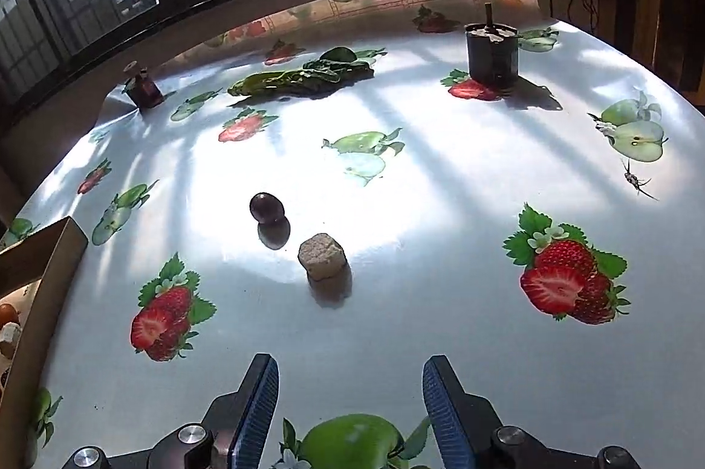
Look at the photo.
If held right in front of the wrist camera, which would block more of the view, the dark cup or the pale chunk? the dark cup
If the pale chunk were spun around to face directly away from the small dark bottle @ (146, 90), which side of the picture would it be facing, right or left? right
In a NumPy image array indexed as img[row, col] with row 0 at the top, is the row index of the small dark bottle @ (146, 90) smaller than that of the dark plum? yes
If the pale chunk and the dark cup were each laid flat in a case, which would need the longer case, the pale chunk or the dark cup? the dark cup
As a shutter curtain closes across the frame starting from the right, which is hidden last, the small dark bottle @ (146, 90) or the pale chunk? the small dark bottle
Suppose the frame gets spun around a half turn. Would the dark cup then be to the right or left of the dark plum? left
